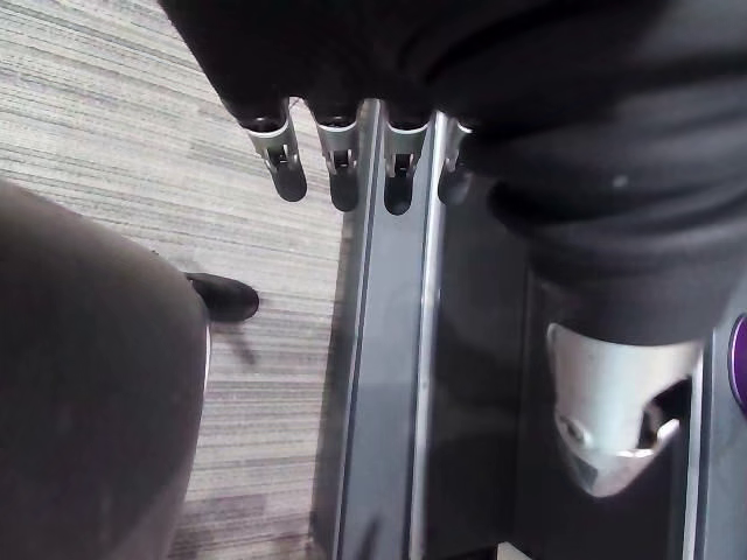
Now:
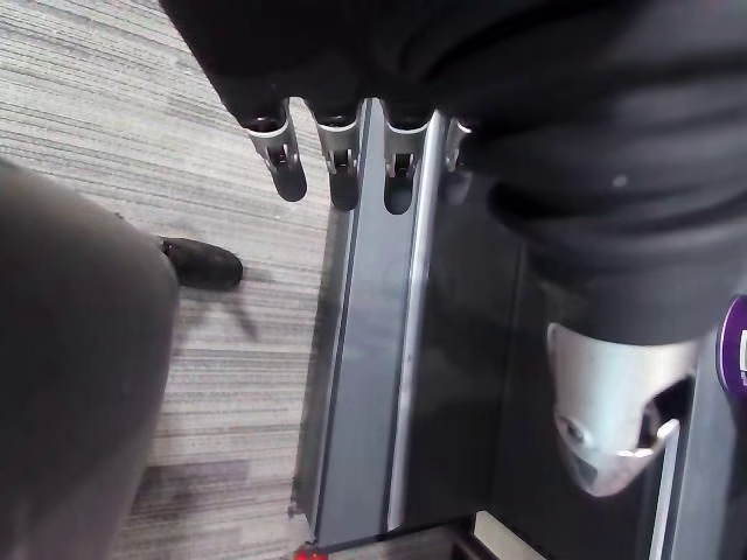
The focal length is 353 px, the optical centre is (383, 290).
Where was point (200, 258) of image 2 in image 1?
[218, 291]
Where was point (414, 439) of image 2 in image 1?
[433, 467]
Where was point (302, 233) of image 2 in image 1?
[316, 265]
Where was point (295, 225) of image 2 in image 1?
[309, 257]
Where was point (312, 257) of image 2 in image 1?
[325, 287]
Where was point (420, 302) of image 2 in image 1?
[433, 328]
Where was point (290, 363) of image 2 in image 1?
[304, 393]
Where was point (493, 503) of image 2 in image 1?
[514, 534]
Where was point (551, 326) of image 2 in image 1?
on the gripper
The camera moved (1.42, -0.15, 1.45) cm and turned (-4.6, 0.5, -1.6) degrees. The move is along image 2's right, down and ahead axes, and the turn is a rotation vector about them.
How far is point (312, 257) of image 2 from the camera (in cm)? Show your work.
Same point in image 1: (325, 287)
Lens distortion: small
With the camera's turn undone = (325, 287) rotated by (4.6, -0.5, 1.6) degrees = (322, 257)
Disparity in x = 322 - 312 = 10 px
Pixels from centre = 322 - 383 = -61 px
Depth = (focal length · move right - pixels from centre · move ahead) / disparity = (353 · 1.42 - (-61) · 1.45) / 10 = (501.26 - (-88.45)) / 10 = 589.71 / 10 = 59.0 cm
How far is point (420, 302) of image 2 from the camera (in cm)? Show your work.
Same point in image 1: (433, 328)
Lens distortion: small
With the camera's turn undone = (433, 328) rotated by (4.6, -0.5, 1.6) degrees = (429, 301)
Disparity in x = 429 - 420 = 9 px, too small to triangulate
Depth by eye ≈ 52.0 cm
